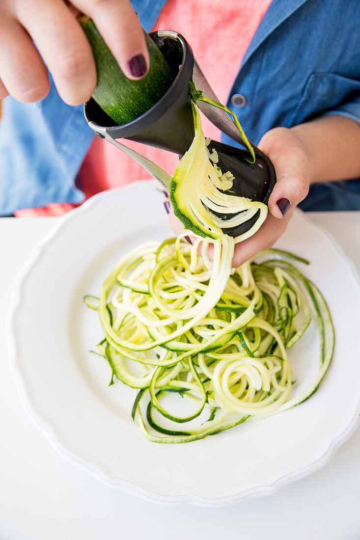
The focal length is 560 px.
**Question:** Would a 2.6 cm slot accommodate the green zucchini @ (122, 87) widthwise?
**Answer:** No

